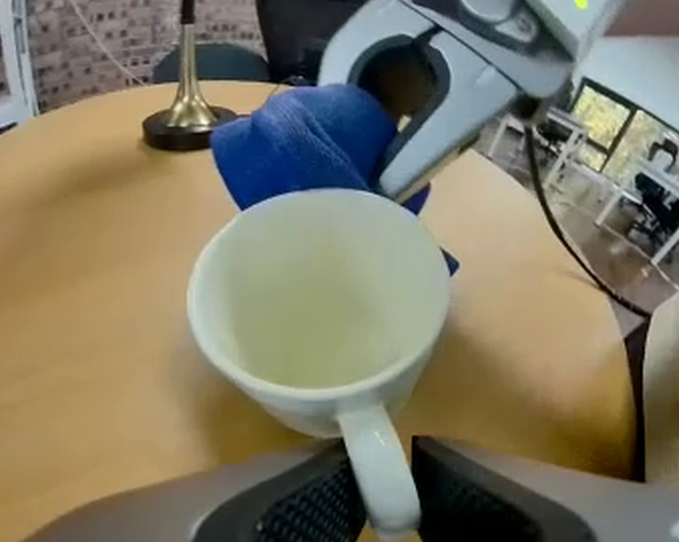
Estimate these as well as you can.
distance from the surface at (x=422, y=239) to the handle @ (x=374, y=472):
8.8 cm
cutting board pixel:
not found
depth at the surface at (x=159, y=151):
35.4 cm
